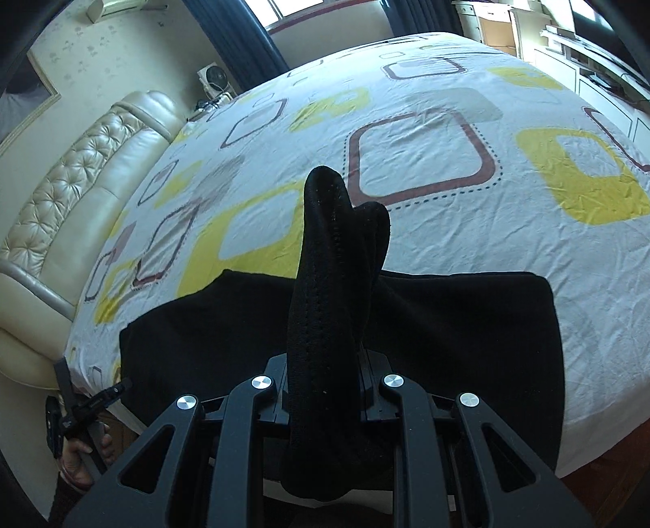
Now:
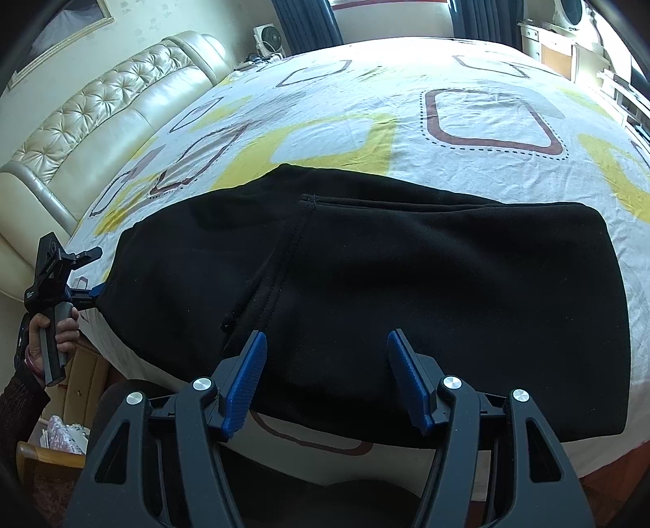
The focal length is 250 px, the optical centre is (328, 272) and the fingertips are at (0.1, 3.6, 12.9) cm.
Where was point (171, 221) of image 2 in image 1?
[154, 326]
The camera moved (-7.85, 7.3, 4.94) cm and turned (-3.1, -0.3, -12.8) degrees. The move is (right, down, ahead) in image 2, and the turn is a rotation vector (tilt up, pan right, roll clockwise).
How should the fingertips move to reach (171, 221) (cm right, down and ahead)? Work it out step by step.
Same point in image 1: (154, 326)
Lens distortion: too large to triangulate
Estimated depth ≈ 26.7 cm
Right of the camera ≈ -20.0 cm
Down from the camera ≈ -6.4 cm
Offset = (right, down, depth) − fingertips = (-20.0, -6.4, 26.7) − (0.1, 3.6, 12.9) = (-20.1, -10.0, 13.8) cm
Is that point where the fingertips would close? no
